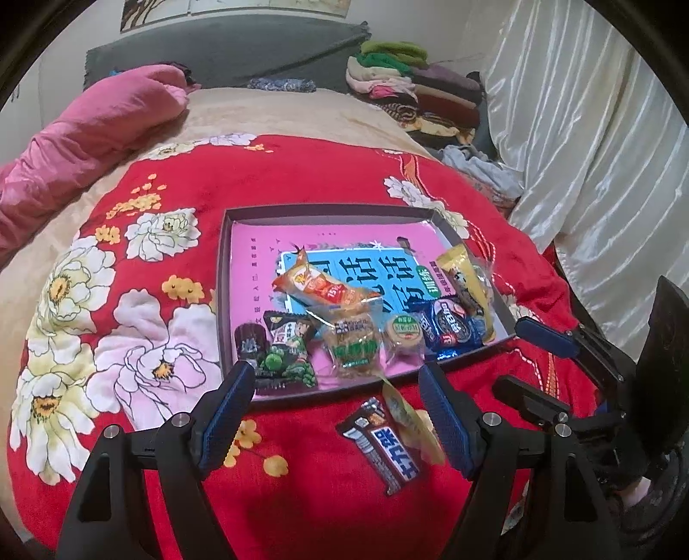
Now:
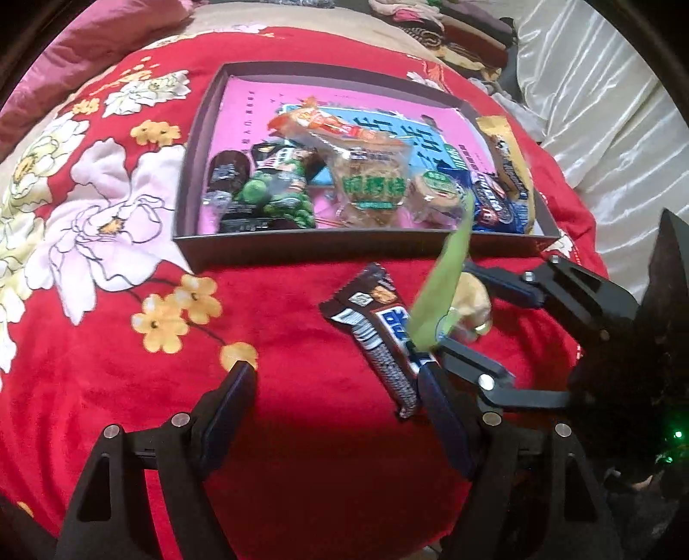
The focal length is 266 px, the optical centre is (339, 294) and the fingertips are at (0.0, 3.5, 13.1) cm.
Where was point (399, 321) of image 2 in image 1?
[385, 436]
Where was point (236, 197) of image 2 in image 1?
[260, 365]
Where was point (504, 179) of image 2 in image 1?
[463, 300]
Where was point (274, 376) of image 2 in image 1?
[300, 475]
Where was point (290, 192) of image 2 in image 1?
[298, 363]
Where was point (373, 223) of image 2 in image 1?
[357, 375]
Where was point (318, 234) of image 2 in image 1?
[320, 394]
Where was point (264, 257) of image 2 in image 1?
[287, 406]
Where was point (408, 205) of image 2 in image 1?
[383, 349]
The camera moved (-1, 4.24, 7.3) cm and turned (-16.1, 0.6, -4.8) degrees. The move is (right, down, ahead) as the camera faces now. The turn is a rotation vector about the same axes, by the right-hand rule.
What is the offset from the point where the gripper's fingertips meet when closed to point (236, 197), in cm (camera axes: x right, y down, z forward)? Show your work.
Same point in image 1: (260, 365)
Lens distortion: too large to triangulate
Estimated depth: about 12.2 cm
Right of the camera: about -5.3 cm
Down from the camera: about -4.9 cm
Offset = (right, down, depth) - fingertips = (-5.3, -4.9, 12.2) - (0.0, 3.5, 13.1) = (-5.3, -8.4, -0.9) cm
Between the fingers? no
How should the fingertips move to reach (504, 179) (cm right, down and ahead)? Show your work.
Same point in image 1: (463, 300)
Lens distortion: too large to triangulate
Estimated depth: about 17.7 cm
Right of the camera: about 13.8 cm
Down from the camera: about -9.7 cm
Offset = (right, down, depth) - fingertips = (13.8, -9.7, 17.7) - (0.0, 3.5, 13.1) = (13.8, -13.2, 4.6) cm
Between the fingers? no
